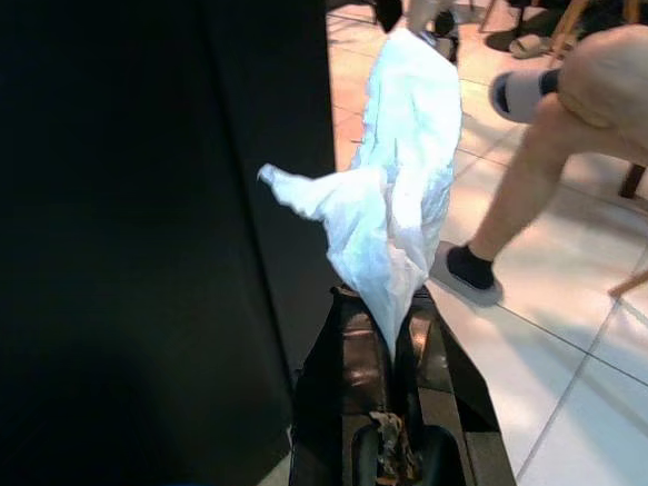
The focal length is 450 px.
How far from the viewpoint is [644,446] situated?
0.781 m

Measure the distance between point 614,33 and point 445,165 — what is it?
560mm

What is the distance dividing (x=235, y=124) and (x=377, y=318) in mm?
375

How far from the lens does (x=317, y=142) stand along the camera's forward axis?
52.0 centimetres

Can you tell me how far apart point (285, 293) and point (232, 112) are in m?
0.277

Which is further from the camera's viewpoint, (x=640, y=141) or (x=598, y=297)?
(x=598, y=297)

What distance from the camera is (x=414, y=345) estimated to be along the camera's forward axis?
2.83 inches

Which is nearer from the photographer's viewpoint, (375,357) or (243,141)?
(375,357)

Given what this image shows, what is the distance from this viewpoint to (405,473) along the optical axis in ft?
0.213

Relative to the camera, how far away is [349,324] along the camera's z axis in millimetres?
74

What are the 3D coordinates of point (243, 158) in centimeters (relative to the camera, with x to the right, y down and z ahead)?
(-7.8, -8.4, 44.8)

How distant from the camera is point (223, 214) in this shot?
46.4 centimetres

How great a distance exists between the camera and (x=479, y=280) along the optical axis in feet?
3.320

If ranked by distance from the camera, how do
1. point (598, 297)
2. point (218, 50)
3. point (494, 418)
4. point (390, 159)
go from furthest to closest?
point (598, 297) → point (218, 50) → point (390, 159) → point (494, 418)

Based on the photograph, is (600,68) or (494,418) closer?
(494,418)

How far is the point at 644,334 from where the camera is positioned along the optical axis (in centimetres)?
94.1

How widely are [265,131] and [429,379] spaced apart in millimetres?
413

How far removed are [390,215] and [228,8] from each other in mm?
343

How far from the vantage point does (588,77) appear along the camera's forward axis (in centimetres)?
54.5

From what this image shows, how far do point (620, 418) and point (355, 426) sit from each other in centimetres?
97.1

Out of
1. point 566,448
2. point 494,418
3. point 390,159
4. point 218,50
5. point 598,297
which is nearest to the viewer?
point 494,418

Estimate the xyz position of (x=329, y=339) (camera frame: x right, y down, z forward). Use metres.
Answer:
(0.001, 0.016, 0.074)

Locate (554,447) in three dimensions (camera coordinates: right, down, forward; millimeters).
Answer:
(404, 359, 790)
